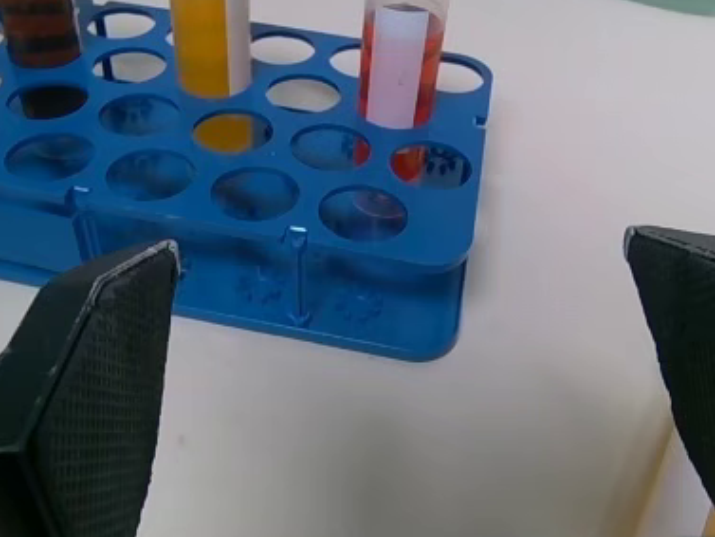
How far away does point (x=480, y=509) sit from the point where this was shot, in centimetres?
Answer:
about 20.7 cm
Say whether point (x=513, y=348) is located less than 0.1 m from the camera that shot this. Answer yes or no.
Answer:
no
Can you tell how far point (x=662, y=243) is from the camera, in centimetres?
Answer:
about 9.5 cm
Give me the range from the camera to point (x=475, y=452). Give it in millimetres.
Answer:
about 220 mm
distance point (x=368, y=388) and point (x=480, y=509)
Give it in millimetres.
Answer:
about 50 mm
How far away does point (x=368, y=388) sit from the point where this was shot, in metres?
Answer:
about 0.234 m
